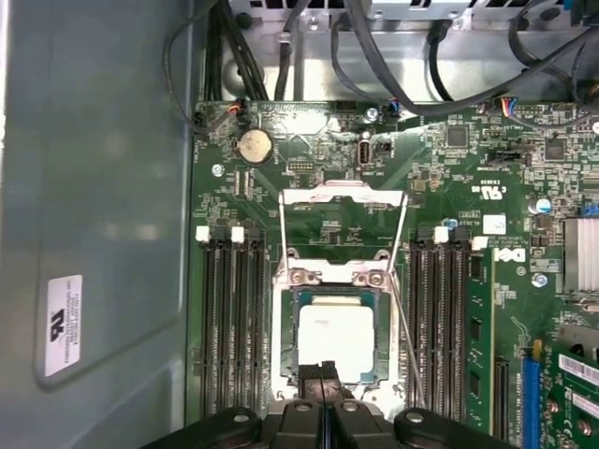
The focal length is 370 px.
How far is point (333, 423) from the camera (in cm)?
10.4
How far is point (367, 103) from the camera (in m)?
0.228
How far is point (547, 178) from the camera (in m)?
0.221
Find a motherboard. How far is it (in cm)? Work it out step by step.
Pixel: (362, 233)
Endpoints: (391, 416), (400, 110)
Size in the image = √((400 - 391)² + (416 - 110)²) = 306 px
Real size ≈ 18.4 cm
Depth = focal length × real size / size in the image = 370 × 18.4 / 306 = 22.2 cm
